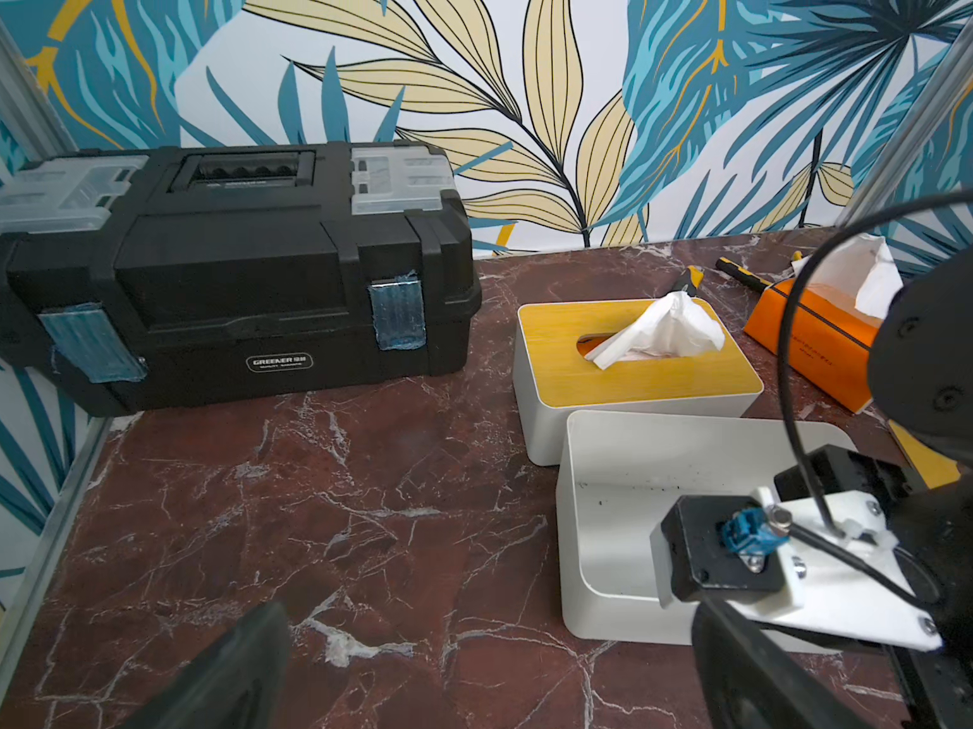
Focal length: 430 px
(1) how far till the fingertips are even with the closed tissue box seen at (637, 369)
Measure in m.
Solution: Approx. 0.288 meters.
(2) Left or right: where is the closed tissue box seen at (637, 369) relative to the jaws?
Solution: Right, as far as I can tell.
